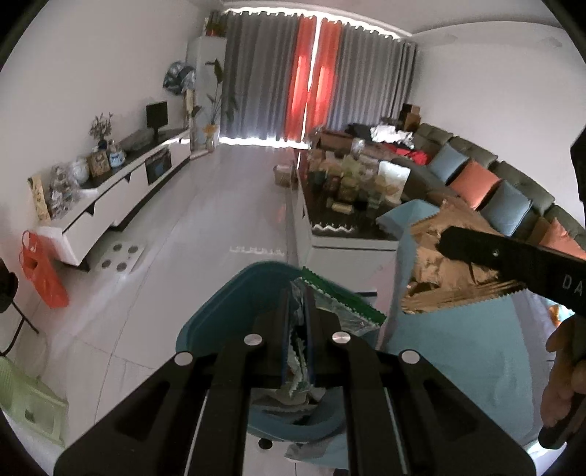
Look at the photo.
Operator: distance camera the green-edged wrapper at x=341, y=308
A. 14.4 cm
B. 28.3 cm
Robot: A
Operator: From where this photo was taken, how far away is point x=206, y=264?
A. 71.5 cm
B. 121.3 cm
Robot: B
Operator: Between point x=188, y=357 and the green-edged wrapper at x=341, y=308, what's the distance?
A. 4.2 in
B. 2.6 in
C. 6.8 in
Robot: A
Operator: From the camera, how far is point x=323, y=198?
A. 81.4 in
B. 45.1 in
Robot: B
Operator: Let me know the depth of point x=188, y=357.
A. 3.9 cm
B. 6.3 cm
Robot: B
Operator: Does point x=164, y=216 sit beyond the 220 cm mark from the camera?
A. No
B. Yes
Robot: A
